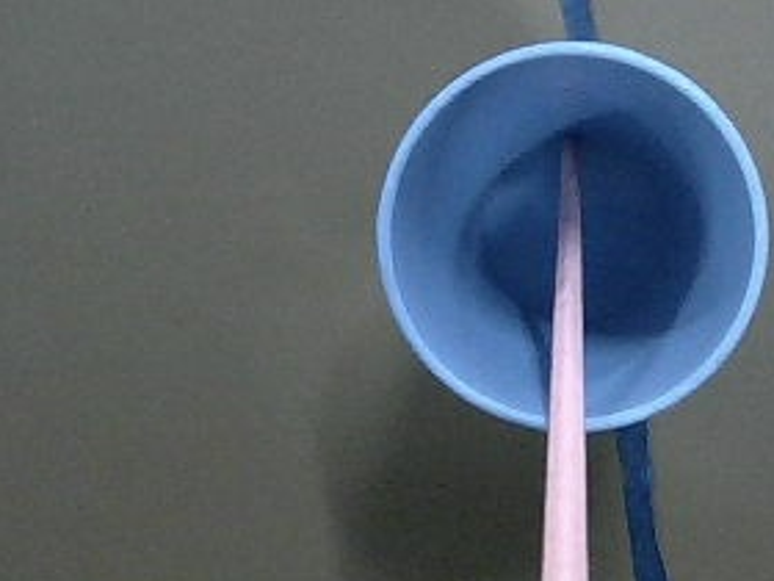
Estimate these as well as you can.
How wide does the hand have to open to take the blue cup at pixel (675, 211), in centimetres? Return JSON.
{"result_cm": 8.3}
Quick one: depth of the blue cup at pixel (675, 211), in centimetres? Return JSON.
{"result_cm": 35.5}
